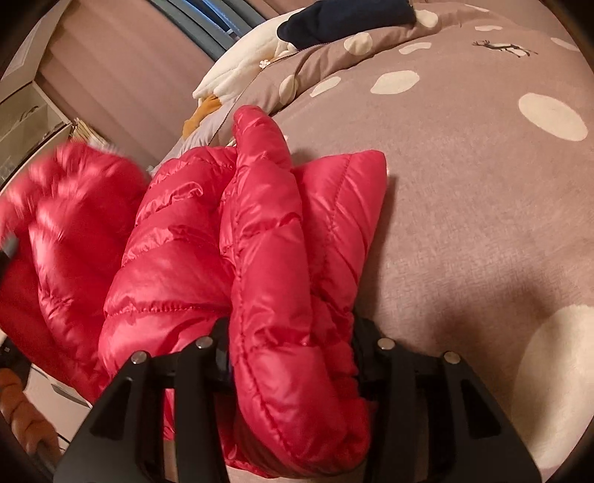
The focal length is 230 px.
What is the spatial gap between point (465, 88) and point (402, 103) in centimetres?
7.1

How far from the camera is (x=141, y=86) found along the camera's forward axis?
93.2 cm

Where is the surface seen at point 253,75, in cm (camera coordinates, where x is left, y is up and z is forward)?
(13.2, 49.3, 52.9)

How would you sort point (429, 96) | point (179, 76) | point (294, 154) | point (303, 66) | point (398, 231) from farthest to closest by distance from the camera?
point (179, 76)
point (303, 66)
point (294, 154)
point (429, 96)
point (398, 231)

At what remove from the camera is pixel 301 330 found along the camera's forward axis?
6.7 centimetres

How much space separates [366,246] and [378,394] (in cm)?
6.9

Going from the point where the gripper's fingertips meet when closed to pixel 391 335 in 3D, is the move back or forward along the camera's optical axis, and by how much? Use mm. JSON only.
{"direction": "back", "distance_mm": 40}

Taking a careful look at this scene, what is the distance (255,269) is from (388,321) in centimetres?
6.3

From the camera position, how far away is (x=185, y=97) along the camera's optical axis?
1.071 meters

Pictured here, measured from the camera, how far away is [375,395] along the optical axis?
2.52 inches

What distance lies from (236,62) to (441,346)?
2.477ft

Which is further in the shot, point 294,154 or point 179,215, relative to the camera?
point 294,154

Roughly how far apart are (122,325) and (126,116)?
5.712ft

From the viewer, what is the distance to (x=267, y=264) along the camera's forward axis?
0.081 meters

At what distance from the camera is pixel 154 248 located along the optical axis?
0.373ft

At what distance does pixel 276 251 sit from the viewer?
0.083m

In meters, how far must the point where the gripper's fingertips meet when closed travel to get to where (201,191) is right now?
0.099

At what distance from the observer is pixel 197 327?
0.092 meters

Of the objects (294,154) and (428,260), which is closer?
(428,260)

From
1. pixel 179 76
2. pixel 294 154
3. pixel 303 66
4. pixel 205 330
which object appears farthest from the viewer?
pixel 179 76

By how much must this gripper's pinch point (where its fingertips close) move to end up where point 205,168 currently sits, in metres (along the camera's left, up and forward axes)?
(0.070, 0.092, 0.026)

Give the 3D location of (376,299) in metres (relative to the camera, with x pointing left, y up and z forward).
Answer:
(-0.038, -0.027, 0.104)

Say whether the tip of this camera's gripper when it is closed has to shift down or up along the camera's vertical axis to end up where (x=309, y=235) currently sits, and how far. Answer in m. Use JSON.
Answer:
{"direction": "up", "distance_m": 0.040}

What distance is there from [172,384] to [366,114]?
10.39 inches

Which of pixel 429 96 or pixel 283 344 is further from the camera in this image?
pixel 429 96

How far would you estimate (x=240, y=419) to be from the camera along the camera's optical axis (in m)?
0.063

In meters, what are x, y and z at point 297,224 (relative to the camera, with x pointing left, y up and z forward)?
(0.000, 0.007, 0.093)
